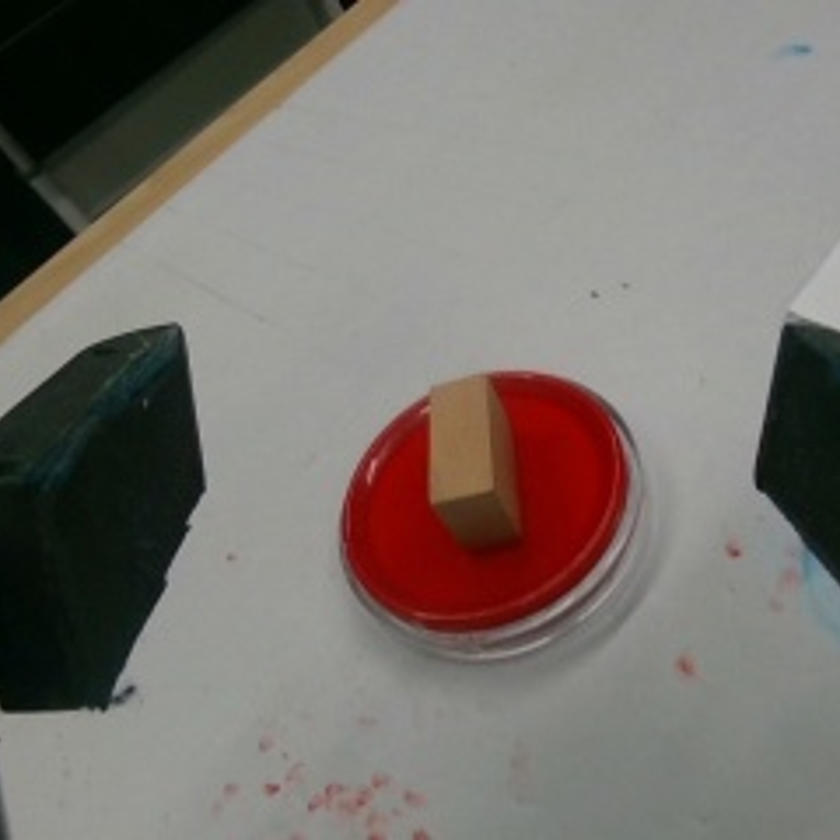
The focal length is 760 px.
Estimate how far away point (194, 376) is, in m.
0.30
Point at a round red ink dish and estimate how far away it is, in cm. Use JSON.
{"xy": [481, 603], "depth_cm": 17.2}
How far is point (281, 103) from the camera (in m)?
0.44
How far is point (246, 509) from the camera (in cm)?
24.2
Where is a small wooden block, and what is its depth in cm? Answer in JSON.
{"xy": [474, 477], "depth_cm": 16.5}
